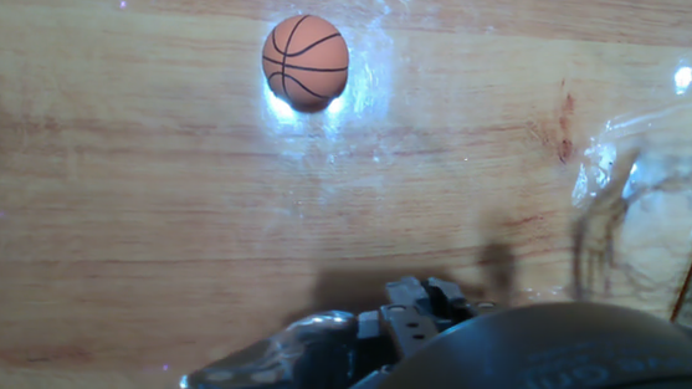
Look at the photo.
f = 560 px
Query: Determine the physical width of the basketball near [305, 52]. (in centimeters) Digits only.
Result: 5.8
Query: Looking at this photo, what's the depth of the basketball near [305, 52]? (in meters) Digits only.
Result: 0.365
